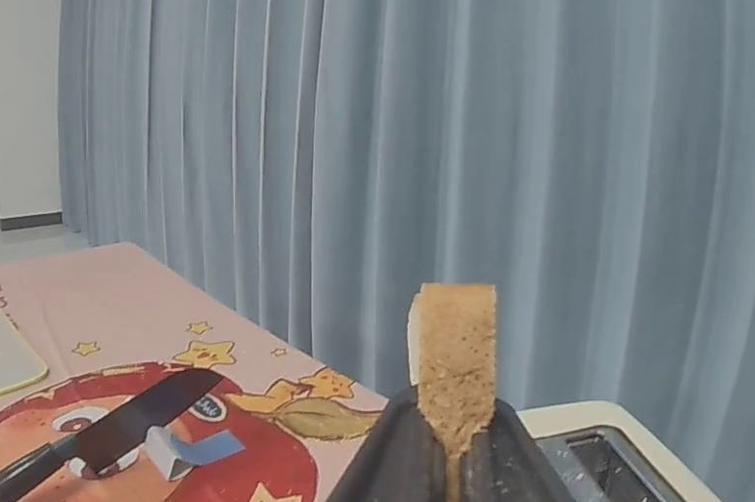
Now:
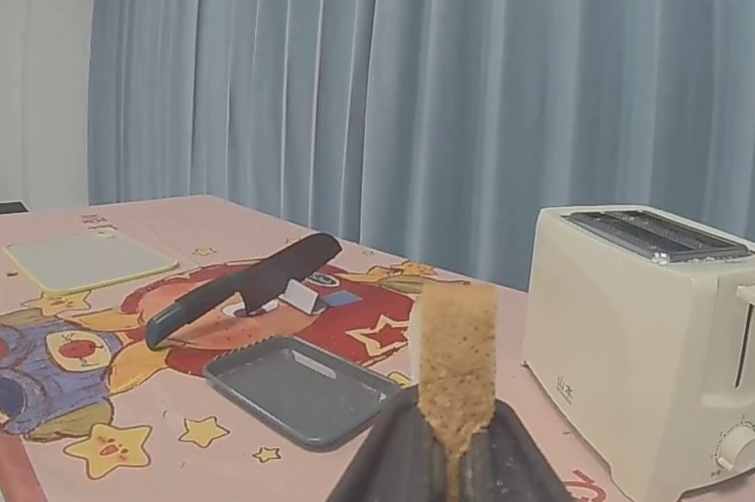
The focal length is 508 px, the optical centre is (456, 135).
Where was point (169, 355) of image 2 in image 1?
out of view
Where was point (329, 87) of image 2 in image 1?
[278, 106]
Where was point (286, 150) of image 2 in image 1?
[238, 173]
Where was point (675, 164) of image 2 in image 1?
[671, 218]
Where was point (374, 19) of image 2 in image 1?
[324, 31]
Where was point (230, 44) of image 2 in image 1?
[183, 52]
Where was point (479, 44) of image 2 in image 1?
[441, 63]
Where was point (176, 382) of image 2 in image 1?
out of view
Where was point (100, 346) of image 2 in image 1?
out of view
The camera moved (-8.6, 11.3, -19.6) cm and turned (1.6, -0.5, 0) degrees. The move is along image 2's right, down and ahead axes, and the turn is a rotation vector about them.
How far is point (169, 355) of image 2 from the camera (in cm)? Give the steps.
Match in image 1: out of view, so can't triangulate
Depth: about 42.0 cm
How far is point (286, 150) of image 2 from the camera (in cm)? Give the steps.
Match in image 1: (238, 173)
Lens distortion: too large to triangulate
Depth: about 178.8 cm
